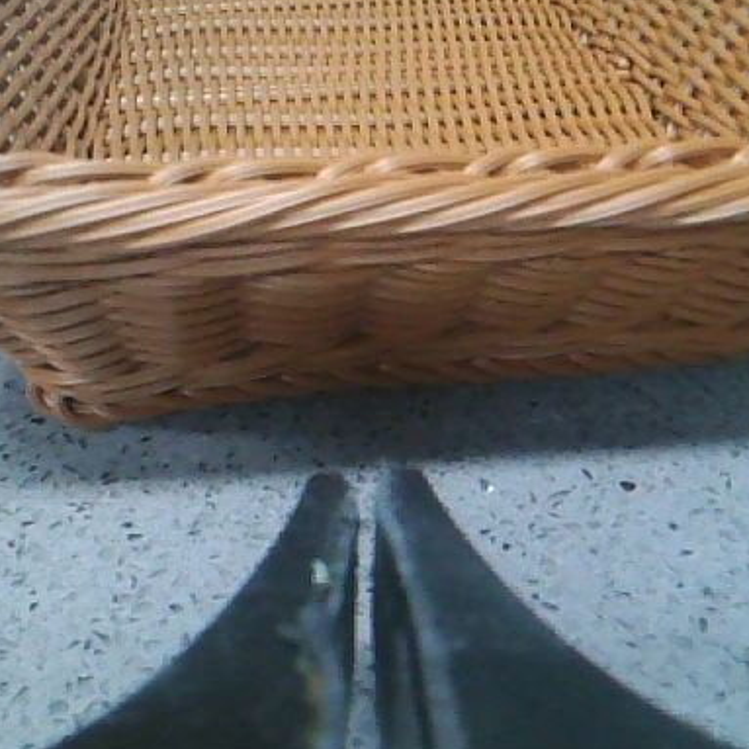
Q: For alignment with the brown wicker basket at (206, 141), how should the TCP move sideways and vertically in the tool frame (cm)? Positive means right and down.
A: [-4.2, -2.0]
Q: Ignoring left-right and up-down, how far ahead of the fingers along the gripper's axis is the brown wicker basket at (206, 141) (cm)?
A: 18.2
